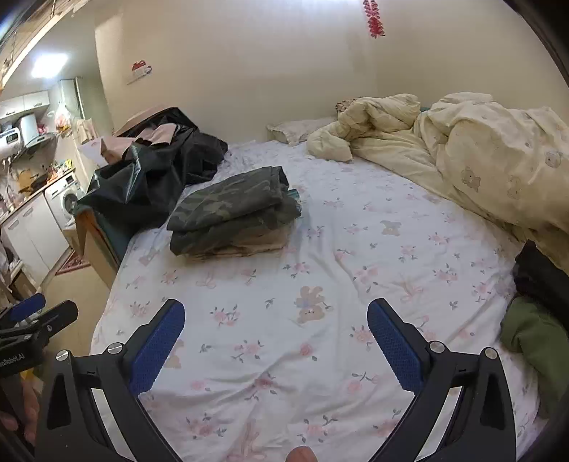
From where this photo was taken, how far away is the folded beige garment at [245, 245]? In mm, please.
480
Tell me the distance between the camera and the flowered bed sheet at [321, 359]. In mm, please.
260
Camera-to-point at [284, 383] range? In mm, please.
236
